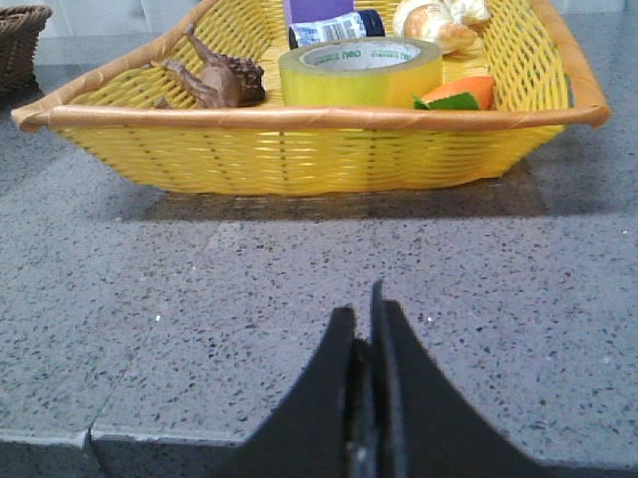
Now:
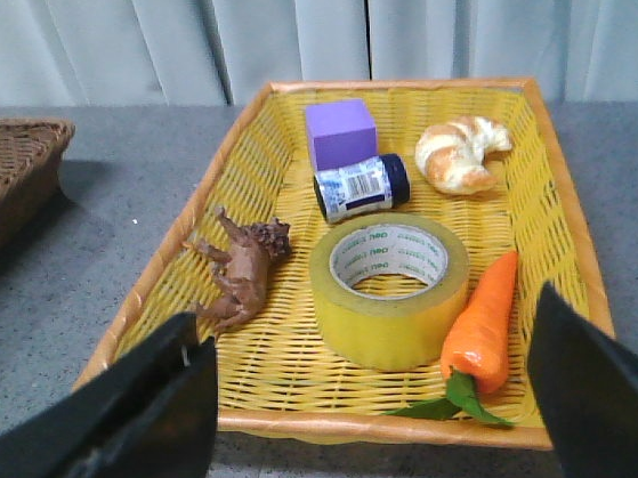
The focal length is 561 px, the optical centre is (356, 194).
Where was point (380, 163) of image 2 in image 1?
[357, 14]
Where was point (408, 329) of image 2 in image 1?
[377, 91]
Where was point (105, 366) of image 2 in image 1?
[57, 98]
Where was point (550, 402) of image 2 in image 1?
on the gripper
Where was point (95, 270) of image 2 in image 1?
hidden
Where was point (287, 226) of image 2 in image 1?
[260, 69]
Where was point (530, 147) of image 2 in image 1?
[506, 0]
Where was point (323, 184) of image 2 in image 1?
[298, 29]
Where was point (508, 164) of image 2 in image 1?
[486, 34]
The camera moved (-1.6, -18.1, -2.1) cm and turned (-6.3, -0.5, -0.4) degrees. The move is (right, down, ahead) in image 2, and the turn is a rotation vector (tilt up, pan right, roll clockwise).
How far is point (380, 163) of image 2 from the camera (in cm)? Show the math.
Same point in image 1: (357, 14)
Lens distortion: small
Corrected for the turn = (357, 14) rotated by (6.3, 0.5, 0.4) degrees = (364, -57)
Parallax in y = -57 - 163 = -220 px
Pixels from centre = -57 - 194 = -251 px
Depth = (focal length * move down - pixels from centre * move ahead) / parallax = (561 * (-18.1) - (-251) * (-2.1)) / (-220) = (-10154.1 - 527.1) / (-220) = -10681.2 / (-220) = 48.6 cm
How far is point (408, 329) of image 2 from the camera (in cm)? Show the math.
Same point in image 1: (377, 91)
Lens distortion: small
Corrected for the turn = (377, 91) rotated by (6.3, 0.5, 0.4) degrees = (383, 26)
Parallax in y = 26 - 329 = -303 px
Pixels from centre = 26 - 194 = -168 px
Depth = (focal length * move down - pixels from centre * move ahead) / parallax = (561 * (-18.1) - (-168) * (-2.1)) / (-303) = (-10154.1 - 352.8) / (-303) = -10506.9 / (-303) = 34.7 cm
